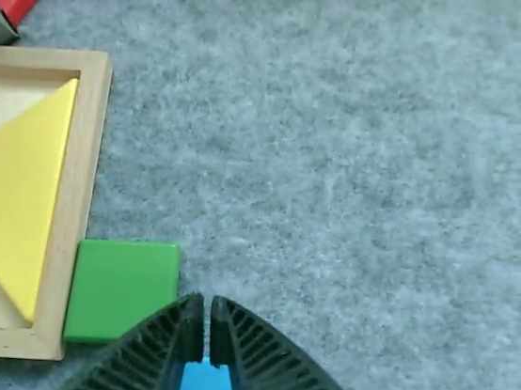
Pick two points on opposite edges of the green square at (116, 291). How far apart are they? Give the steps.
Physical size: about 3.6 cm
Edge pixels: (71, 290), (177, 294)
Apparent size = sqrt((177 - 71)^2 + (294 - 290)^2) = 106 px
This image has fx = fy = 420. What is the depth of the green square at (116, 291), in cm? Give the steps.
Distance = focal length * physical size / apparent size = 420 * 3.6 / 106 = 14.3 cm
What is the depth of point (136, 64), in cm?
18.2
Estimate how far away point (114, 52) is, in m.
0.184
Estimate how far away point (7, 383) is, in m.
0.144
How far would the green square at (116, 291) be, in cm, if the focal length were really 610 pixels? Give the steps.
Distance = focal length * physical size / apparent size = 610 * 3.6 / 106 = 20.7 cm
